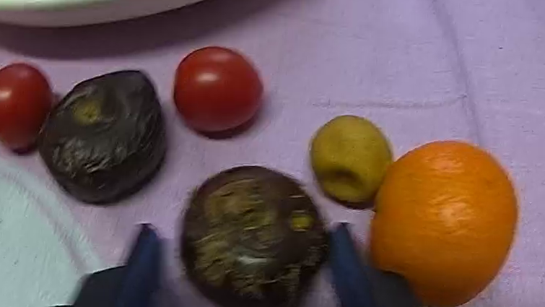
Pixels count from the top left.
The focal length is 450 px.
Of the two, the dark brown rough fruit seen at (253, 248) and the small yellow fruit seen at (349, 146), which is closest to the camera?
The dark brown rough fruit
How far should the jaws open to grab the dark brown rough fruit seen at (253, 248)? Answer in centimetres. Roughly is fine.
4 centimetres
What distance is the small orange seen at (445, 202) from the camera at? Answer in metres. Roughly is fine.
0.10 metres
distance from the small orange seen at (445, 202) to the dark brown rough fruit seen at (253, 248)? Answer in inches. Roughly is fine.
2 inches
